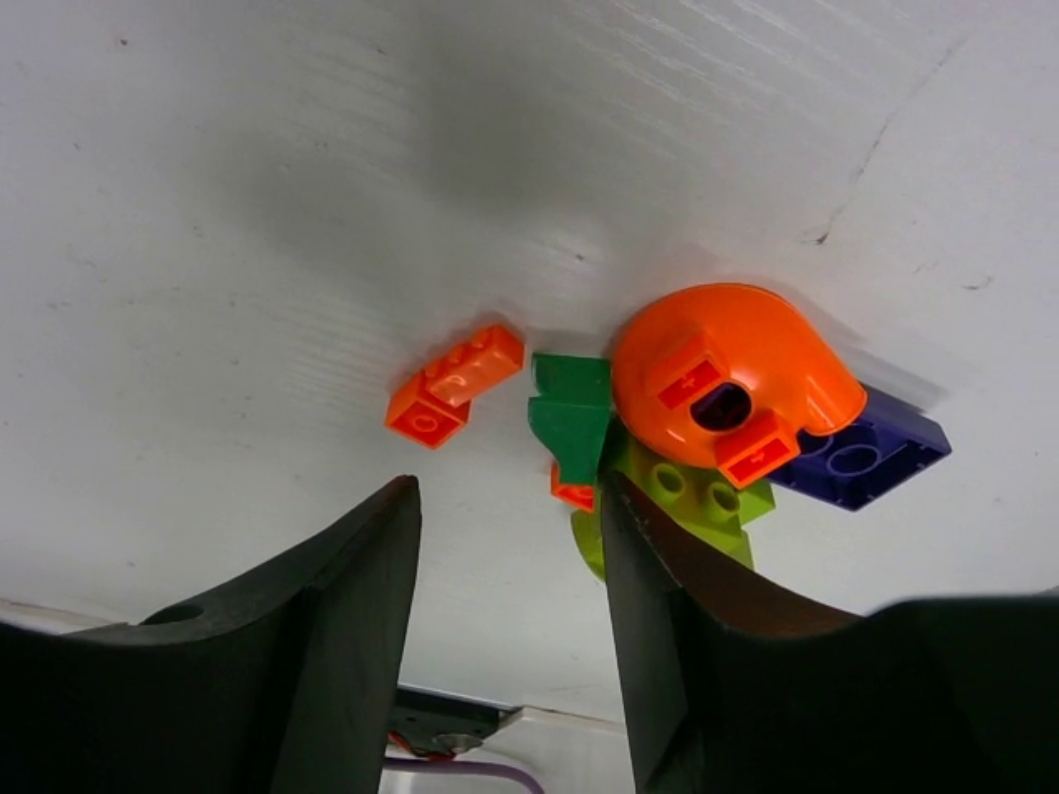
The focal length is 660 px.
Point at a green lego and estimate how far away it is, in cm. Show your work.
Location: (571, 409)
Endpoints: (529, 416), (608, 423)
Apparent size = √((608 - 529)² + (423 - 416)²) = 79 px
Actual size ≈ 1.8 cm
Distance from the camera = focal length · actual size / apparent size = 660 · 1.8 / 79 = 15.0 cm
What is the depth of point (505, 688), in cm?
34.5
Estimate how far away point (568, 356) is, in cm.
15.8
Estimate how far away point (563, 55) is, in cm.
10.7
